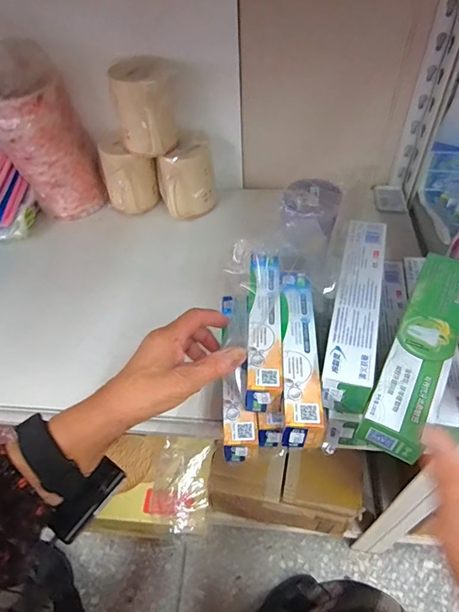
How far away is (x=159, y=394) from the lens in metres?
0.338

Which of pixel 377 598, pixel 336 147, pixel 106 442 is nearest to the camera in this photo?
pixel 106 442

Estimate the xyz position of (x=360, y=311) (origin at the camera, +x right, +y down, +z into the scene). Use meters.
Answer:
(0.130, 0.006, 0.409)

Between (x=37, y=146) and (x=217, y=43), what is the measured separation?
0.965ft

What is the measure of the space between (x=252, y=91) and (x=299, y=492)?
666mm

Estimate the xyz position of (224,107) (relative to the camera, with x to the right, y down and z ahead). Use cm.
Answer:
(-0.8, -31.3, 64.9)

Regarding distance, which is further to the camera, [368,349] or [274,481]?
[274,481]

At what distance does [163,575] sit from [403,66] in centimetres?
102.6

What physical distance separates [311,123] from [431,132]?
0.179 meters

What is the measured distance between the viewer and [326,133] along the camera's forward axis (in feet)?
2.187

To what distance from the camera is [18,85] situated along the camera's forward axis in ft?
1.822

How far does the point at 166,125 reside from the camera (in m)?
0.587

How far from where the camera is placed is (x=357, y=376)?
0.363m

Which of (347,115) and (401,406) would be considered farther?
(347,115)

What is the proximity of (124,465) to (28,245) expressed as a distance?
16.82 inches

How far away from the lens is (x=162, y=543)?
910 mm

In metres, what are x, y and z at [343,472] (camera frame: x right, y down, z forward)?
(0.197, 0.286, 0.708)

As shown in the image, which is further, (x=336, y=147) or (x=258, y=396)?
(x=336, y=147)

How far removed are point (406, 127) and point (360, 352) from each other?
0.438m

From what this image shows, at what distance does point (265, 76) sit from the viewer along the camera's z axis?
61.8cm

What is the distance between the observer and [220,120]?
662 millimetres

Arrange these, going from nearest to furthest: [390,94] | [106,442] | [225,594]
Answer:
[106,442] → [390,94] → [225,594]

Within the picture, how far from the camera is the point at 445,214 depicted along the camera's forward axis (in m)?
0.645
